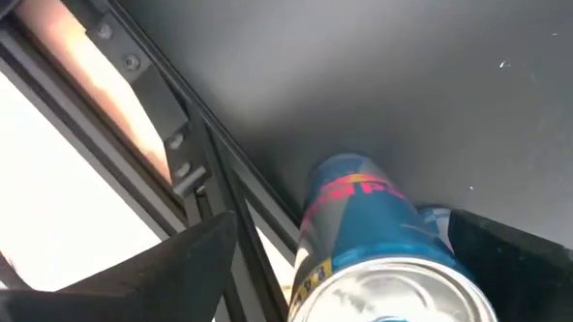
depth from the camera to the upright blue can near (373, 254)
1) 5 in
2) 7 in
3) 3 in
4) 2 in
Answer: 3
